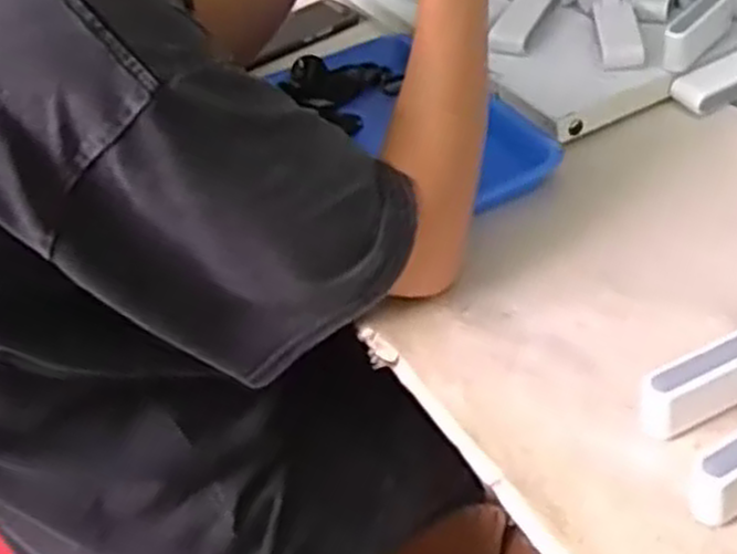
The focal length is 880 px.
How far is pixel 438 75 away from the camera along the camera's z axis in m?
0.609

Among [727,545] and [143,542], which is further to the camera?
[143,542]

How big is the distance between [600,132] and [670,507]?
1.254 ft

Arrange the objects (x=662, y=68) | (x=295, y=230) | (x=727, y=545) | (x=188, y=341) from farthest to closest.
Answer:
(x=662, y=68) > (x=188, y=341) > (x=295, y=230) > (x=727, y=545)

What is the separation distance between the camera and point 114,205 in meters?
0.540

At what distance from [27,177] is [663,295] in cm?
41.5

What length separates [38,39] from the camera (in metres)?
0.475

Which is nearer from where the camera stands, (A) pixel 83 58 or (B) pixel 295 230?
(A) pixel 83 58

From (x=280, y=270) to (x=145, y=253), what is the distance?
0.084 m

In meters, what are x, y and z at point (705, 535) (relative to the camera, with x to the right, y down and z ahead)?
(0.181, 0.140, 0.461)

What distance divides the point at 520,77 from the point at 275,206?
346 millimetres

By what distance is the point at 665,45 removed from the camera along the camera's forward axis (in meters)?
0.766

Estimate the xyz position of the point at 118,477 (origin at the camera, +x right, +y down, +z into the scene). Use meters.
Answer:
(-0.181, 0.146, 0.678)

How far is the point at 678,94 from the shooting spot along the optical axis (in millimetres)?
773

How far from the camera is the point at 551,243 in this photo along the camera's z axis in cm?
66.2

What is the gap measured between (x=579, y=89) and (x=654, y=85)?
2.77 inches

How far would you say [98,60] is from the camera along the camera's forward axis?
476 millimetres

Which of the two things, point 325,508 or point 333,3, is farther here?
point 333,3

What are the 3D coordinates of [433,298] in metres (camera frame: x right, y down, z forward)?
(0.048, 0.015, 0.638)

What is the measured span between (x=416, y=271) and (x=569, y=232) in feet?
0.450

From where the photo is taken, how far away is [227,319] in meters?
0.622

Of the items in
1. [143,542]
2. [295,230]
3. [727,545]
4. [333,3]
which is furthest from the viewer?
[333,3]

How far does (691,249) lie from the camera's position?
2.052 ft
